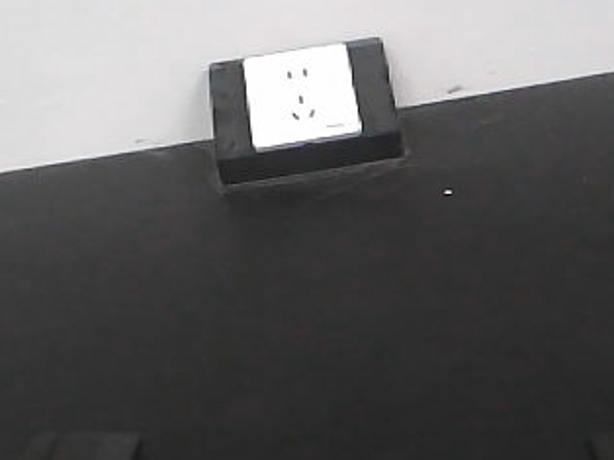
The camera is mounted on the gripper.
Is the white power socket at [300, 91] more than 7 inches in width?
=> Nope.
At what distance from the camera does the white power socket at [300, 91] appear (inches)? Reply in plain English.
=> The distance between the lens and the white power socket at [300, 91] is 30.1 inches.
